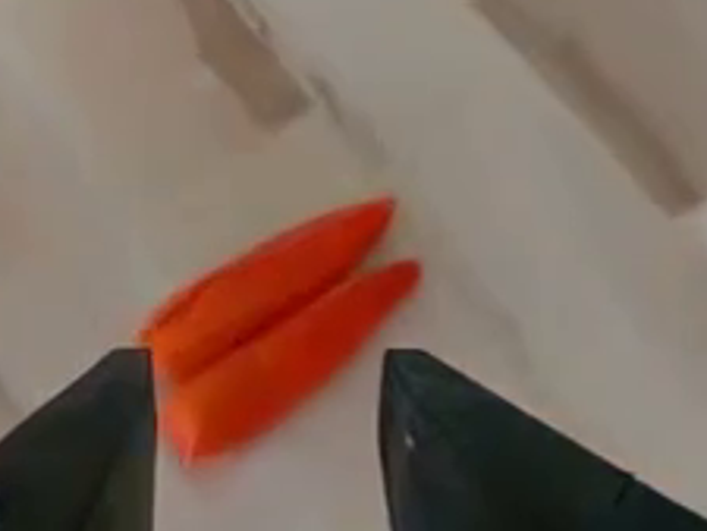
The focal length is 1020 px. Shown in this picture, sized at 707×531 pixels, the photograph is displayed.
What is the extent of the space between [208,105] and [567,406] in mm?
90

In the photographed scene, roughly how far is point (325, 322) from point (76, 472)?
0.363 feet

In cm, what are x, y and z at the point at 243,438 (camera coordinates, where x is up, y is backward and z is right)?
(-2.9, -17.4, -1.9)

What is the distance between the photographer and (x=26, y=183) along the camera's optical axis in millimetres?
194

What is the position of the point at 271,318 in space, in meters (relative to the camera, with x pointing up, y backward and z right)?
(-0.009, -0.182, -0.015)

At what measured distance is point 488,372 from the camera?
187 mm

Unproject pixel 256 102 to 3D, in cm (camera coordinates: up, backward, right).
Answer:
(3.4, -20.8, -2.0)

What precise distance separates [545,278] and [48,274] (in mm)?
92

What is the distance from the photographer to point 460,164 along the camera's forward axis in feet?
0.675

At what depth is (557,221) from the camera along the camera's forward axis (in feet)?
0.664

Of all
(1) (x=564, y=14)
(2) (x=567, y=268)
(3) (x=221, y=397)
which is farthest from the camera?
(1) (x=564, y=14)

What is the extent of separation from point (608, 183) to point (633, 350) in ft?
0.113

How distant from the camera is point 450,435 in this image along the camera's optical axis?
86 mm

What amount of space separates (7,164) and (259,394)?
7.0cm

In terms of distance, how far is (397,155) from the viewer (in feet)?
0.674

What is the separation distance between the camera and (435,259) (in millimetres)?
196

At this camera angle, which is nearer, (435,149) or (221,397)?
(221,397)

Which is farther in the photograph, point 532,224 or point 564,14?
point 564,14

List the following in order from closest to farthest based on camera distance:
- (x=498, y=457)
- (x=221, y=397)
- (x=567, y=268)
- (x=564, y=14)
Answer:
(x=498, y=457) → (x=221, y=397) → (x=567, y=268) → (x=564, y=14)

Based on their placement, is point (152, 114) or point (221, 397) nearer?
point (221, 397)

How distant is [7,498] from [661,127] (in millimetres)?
174

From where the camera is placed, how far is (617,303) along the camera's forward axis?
0.643 feet

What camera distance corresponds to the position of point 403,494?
0.098 meters
